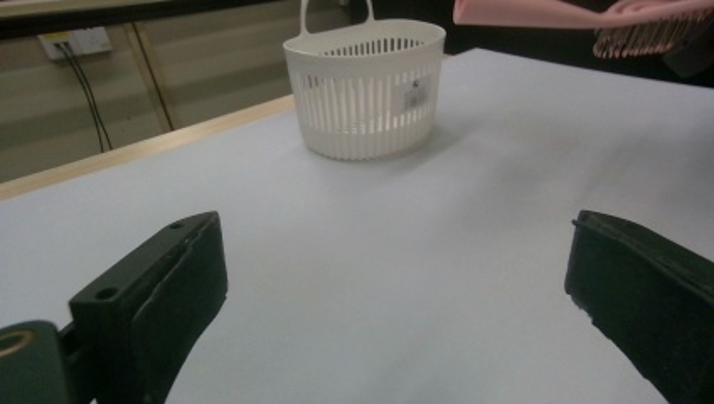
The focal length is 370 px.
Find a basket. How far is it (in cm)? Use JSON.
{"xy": [366, 93], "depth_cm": 30.8}
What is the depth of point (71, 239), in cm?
27.8
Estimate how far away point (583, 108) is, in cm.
42.9
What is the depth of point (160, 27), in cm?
125.2
